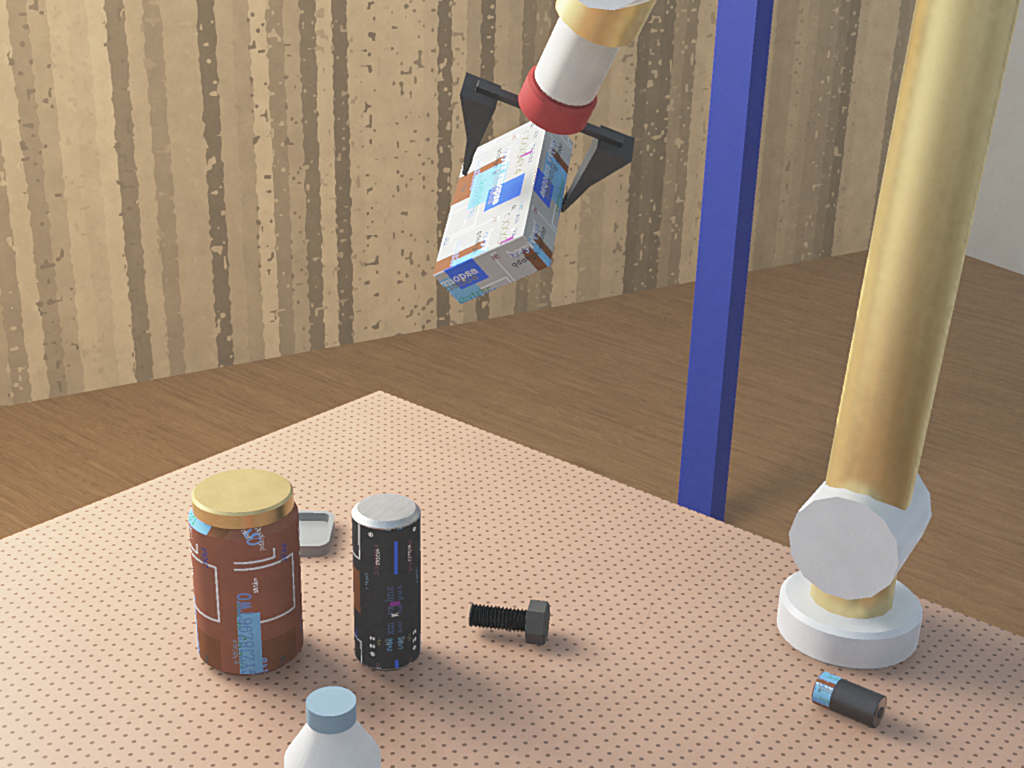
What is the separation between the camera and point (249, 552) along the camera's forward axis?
40.49 inches

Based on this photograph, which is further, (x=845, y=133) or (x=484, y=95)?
(x=845, y=133)

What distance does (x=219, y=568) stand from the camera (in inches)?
40.72

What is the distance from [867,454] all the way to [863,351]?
0.267ft

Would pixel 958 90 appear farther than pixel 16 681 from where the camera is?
No

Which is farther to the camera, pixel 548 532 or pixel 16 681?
pixel 548 532

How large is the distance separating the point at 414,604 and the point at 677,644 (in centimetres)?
22.4

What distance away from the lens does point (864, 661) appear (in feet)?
3.60

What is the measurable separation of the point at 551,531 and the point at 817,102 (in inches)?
141.64

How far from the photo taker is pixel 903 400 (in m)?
1.03

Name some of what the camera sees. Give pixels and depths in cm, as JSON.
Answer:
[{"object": "bolt", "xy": [515, 619], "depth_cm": 112.5}, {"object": "battery", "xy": [849, 699], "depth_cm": 103.3}]

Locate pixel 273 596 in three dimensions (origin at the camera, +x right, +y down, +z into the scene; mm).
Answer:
(-182, 162, 1052)

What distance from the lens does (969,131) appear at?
3.119 ft

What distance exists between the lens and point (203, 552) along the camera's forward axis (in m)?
1.04

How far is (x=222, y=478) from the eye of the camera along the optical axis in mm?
1070

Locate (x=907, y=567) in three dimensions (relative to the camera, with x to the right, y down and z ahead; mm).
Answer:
(822, 381, 2864)

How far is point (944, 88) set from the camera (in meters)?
0.94

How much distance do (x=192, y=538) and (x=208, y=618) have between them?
6.5 cm
